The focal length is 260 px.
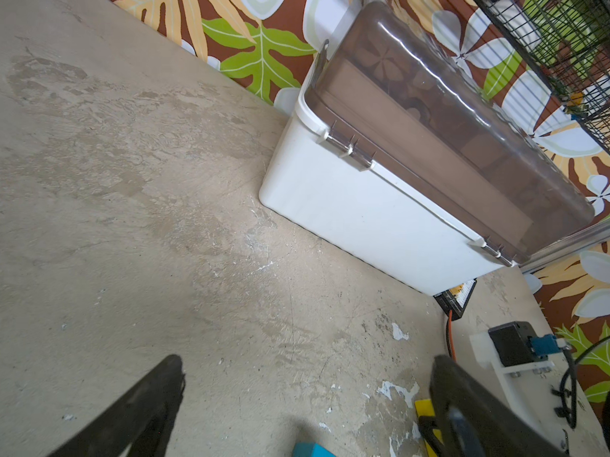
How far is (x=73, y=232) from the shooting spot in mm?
207

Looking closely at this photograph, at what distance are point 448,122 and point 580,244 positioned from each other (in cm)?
77.5

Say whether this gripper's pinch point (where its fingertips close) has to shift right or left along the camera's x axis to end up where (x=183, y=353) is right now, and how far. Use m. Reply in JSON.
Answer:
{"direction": "left", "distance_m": 0.096}

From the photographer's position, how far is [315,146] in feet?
0.800

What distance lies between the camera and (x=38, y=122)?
0.775 ft

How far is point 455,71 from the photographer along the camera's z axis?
8.23 inches

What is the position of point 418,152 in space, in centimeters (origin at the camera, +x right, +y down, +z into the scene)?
(10.7, -6.7, 24.1)

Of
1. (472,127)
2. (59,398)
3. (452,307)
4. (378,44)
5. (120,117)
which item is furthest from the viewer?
(452,307)

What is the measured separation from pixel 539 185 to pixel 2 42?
1.795 feet

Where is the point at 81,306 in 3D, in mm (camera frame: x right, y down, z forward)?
(-160, 52, 186)

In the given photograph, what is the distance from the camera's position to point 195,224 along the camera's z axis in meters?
0.266

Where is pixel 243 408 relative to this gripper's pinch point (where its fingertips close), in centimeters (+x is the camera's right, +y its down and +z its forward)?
(-4.9, 8.3, 11.1)

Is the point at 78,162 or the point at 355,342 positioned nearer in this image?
the point at 78,162

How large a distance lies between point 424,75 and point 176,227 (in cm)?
25.4

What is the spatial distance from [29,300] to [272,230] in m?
0.206

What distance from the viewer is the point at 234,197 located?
1.023 ft

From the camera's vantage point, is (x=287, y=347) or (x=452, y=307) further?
(x=452, y=307)

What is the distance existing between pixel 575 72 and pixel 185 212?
603 millimetres

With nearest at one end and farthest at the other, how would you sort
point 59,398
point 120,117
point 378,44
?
point 59,398, point 378,44, point 120,117

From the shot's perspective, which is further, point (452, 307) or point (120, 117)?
point (452, 307)

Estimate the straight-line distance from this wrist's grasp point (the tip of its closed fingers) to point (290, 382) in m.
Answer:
0.163

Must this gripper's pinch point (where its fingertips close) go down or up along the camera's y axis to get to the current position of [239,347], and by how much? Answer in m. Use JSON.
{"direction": "down", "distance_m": 0.048}

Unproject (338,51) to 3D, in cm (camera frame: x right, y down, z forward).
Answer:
(2.8, -13.5, 20.9)

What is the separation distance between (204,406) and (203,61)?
46.3cm

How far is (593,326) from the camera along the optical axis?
0.612 m

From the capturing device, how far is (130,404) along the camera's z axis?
0.230 ft

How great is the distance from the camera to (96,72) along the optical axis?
0.299 metres
